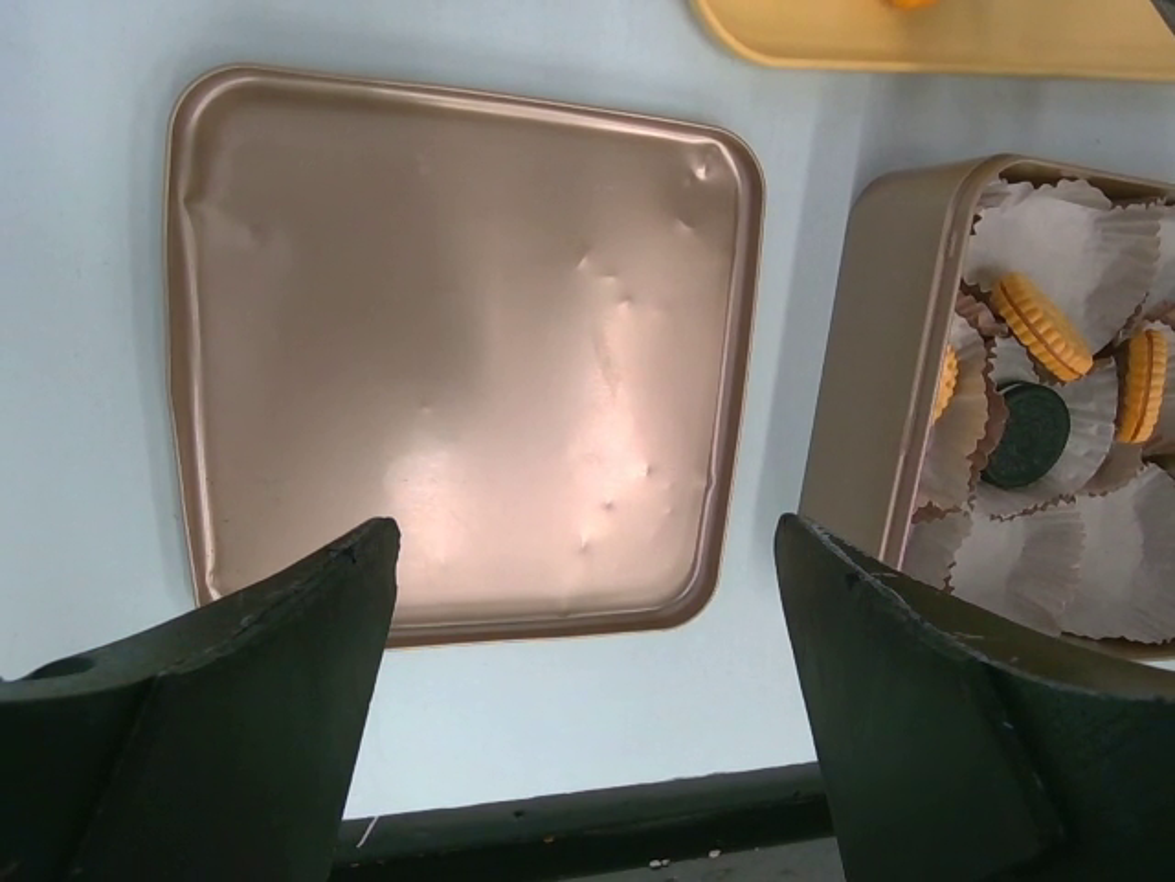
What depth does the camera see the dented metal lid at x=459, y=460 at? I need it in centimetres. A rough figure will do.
around 25 centimetres
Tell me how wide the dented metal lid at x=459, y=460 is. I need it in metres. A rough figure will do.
around 0.19 metres
